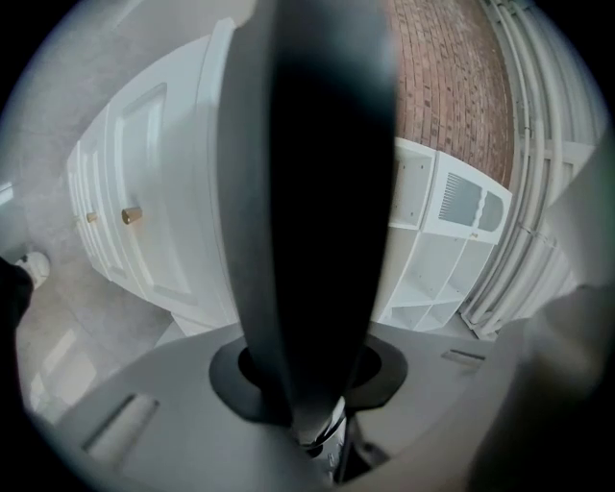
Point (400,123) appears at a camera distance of 55.6 cm.
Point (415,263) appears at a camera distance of 83.8 cm.
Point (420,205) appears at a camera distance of 45.5 cm.
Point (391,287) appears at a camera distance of 63.3 cm.
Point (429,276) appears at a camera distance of 72.3 cm.
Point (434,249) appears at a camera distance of 69.7 cm.
